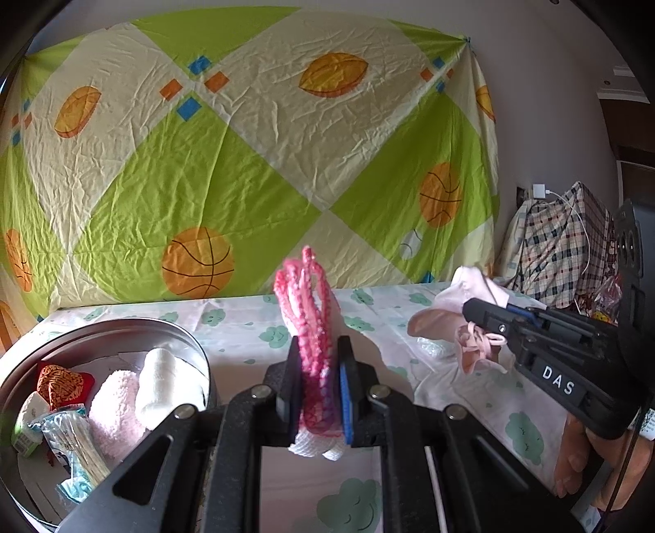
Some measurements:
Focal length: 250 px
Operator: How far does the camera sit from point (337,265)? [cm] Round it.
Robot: 53 centimeters
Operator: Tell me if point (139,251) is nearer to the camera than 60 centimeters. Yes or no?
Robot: Yes
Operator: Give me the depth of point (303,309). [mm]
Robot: 103 millimeters
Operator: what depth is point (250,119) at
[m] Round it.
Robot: 0.37 meters
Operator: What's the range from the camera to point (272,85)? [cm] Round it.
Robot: 35 centimeters
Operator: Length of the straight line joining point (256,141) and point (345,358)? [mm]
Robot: 415 millimeters
